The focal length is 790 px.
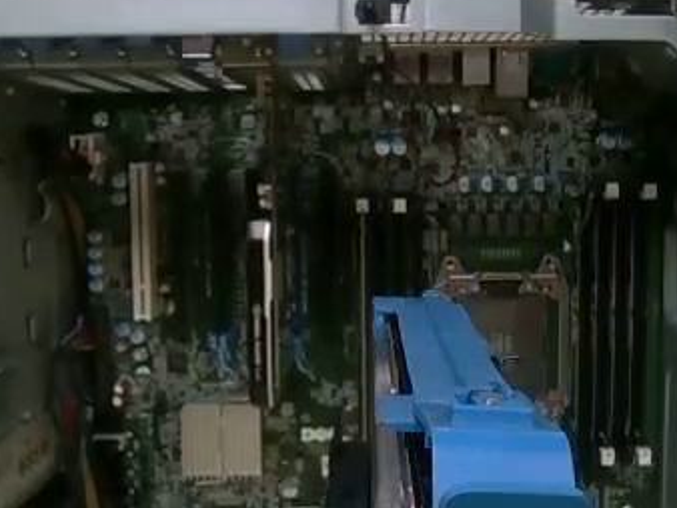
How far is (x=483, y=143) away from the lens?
43.0cm

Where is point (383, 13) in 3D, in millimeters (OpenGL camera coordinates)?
(16, 87, -279)

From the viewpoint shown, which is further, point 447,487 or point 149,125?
point 149,125

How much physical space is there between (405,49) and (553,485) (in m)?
0.335

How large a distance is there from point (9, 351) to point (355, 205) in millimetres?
188

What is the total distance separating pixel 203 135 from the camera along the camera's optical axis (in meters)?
0.437

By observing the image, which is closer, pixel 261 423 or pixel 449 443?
pixel 449 443

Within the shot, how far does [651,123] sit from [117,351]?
0.324m

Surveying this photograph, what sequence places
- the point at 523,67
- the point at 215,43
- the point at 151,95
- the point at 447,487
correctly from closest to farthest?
the point at 447,487 → the point at 215,43 → the point at 523,67 → the point at 151,95

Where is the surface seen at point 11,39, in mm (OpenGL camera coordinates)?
(-119, 79, -288)

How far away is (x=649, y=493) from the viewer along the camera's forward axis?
1.475 feet

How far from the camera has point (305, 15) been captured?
0.918 ft

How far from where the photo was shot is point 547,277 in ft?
1.422

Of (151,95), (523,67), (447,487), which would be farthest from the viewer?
(151,95)

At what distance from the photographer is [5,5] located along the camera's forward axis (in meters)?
0.283

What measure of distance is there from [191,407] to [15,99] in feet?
0.623

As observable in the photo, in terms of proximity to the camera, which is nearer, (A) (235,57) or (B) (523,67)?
(A) (235,57)

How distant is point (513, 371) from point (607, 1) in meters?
0.221

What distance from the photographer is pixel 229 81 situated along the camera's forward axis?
1.258ft

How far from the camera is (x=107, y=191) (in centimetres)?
43.8

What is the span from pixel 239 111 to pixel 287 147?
1.31 inches

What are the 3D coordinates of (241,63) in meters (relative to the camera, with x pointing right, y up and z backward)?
(-0.040, 0.079, -0.323)

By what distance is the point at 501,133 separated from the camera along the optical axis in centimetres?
41.9
